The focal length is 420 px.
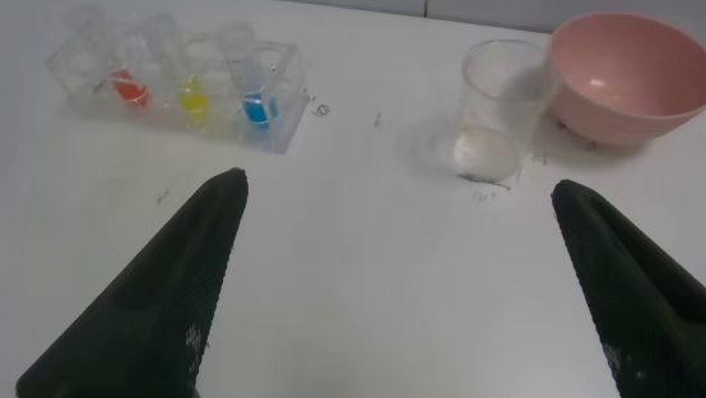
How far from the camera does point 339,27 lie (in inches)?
21.34

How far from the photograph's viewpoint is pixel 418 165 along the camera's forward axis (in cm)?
41.1

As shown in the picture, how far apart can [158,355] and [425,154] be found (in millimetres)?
368

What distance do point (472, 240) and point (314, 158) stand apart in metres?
0.175

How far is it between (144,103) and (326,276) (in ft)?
0.951

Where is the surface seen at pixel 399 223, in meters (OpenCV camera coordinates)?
(0.043, 0.023, 0.376)

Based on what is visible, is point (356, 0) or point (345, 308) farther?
point (356, 0)

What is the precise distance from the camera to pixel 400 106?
1.500 ft

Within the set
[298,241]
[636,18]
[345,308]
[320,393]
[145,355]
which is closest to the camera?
[145,355]

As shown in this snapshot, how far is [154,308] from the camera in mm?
75

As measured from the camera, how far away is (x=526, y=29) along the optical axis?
0.518 meters

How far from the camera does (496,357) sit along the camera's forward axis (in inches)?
12.06

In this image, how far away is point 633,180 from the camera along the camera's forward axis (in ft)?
1.261

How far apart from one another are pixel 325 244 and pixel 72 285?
22.8 centimetres

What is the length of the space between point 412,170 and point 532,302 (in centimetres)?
16.3

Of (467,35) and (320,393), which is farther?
(467,35)

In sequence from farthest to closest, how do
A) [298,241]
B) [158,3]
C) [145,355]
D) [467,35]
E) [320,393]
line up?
[158,3]
[467,35]
[298,241]
[320,393]
[145,355]

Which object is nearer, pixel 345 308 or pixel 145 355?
pixel 145 355

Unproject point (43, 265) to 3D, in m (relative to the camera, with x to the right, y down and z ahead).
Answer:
(-0.284, 0.062, 0.384)

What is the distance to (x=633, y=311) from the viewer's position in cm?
8.0

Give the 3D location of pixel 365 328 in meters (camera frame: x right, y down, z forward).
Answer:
(0.010, 0.102, 0.326)

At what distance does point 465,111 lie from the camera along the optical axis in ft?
1.181

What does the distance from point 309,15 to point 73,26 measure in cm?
33.8
